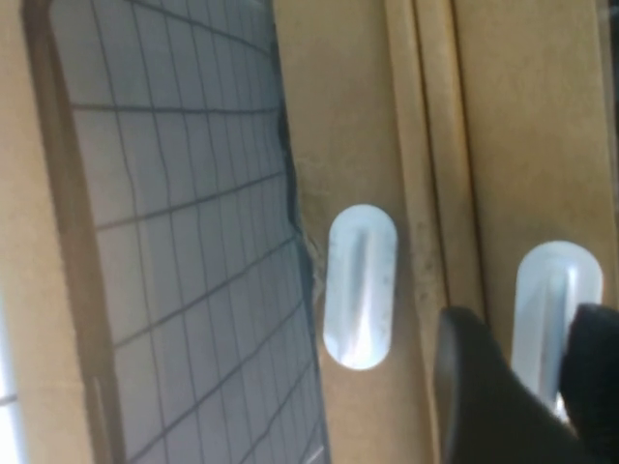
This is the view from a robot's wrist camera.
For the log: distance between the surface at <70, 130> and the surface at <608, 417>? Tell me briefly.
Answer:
Looks like 16.4 centimetres.
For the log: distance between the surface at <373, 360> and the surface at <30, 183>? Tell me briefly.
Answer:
Looks like 11.5 centimetres.
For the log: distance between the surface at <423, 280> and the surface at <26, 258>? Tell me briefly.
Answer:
Looks like 12.2 centimetres.
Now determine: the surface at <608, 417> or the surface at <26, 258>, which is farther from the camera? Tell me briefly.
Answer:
The surface at <26, 258> is further away.
